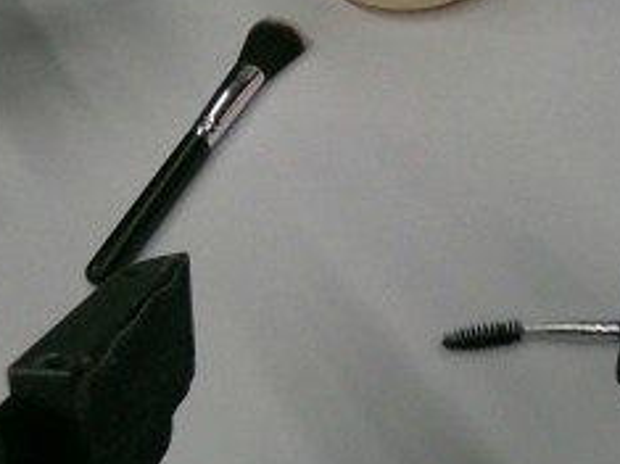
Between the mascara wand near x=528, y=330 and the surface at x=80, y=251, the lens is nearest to the mascara wand near x=528, y=330.
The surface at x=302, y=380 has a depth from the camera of 19 cm.
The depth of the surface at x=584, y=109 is 23 cm.
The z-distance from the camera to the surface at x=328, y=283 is 21 cm.
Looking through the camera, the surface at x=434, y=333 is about 19 cm away.
